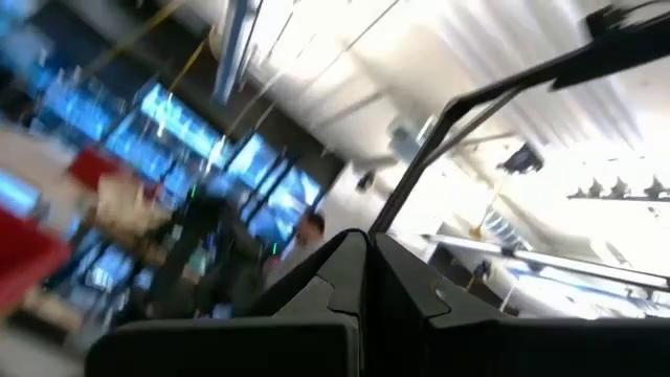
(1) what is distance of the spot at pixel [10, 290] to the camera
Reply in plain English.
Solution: The camera depth at the spot at pixel [10, 290] is 13.8 in.
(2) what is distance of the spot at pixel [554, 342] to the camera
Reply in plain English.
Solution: The camera depth at the spot at pixel [554, 342] is 1.4 in.
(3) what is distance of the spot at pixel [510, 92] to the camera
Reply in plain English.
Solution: The camera depth at the spot at pixel [510, 92] is 31.5 in.
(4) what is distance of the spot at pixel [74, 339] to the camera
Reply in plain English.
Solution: The camera depth at the spot at pixel [74, 339] is 26.9 in.
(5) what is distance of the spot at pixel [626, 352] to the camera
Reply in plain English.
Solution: The camera depth at the spot at pixel [626, 352] is 1.4 in.
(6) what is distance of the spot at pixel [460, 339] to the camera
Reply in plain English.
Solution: The camera depth at the spot at pixel [460, 339] is 1.8 in.
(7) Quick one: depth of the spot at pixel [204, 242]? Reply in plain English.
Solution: The camera is separated from the spot at pixel [204, 242] by 30.2 in.
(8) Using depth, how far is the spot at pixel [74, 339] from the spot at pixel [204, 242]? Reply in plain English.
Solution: Taking depth into account, the spot at pixel [74, 339] and the spot at pixel [204, 242] are 12.2 in apart.
